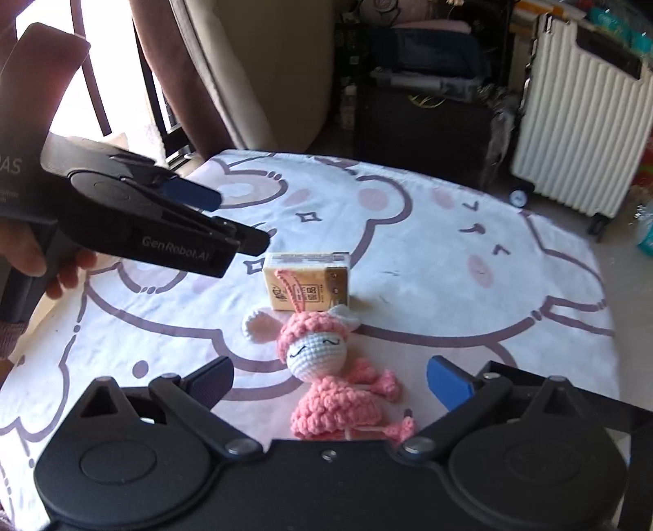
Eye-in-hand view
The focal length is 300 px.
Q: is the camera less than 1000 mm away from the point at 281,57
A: Yep.
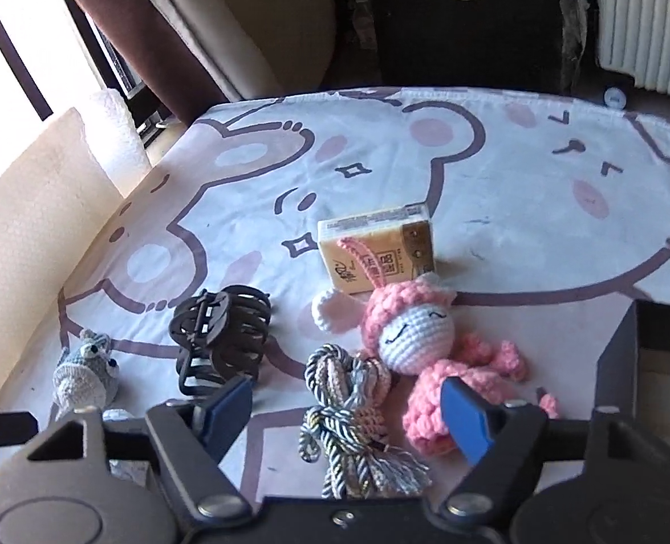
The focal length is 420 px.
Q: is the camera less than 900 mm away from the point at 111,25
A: Yep.
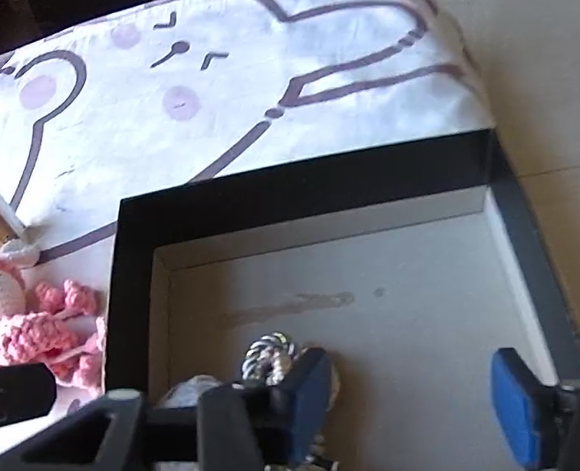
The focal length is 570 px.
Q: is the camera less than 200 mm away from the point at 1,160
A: Nope.
